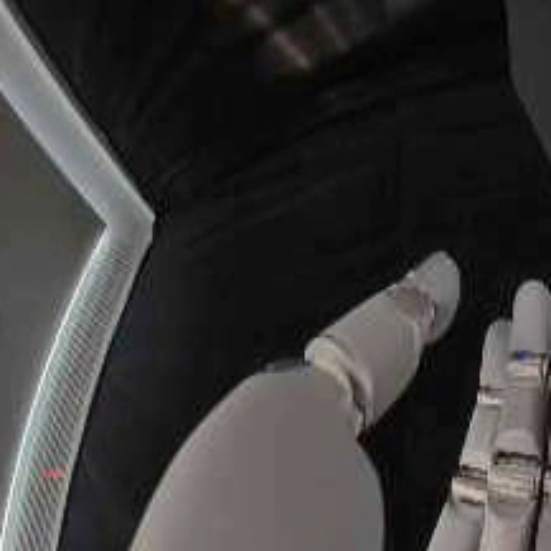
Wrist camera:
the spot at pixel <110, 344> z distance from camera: 1.43 m
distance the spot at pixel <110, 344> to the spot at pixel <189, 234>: 0.48 m
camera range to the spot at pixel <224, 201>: 1.37 m
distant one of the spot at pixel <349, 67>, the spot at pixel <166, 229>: the spot at pixel <166, 229>
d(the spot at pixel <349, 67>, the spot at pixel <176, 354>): 0.95 m
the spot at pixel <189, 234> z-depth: 1.41 m
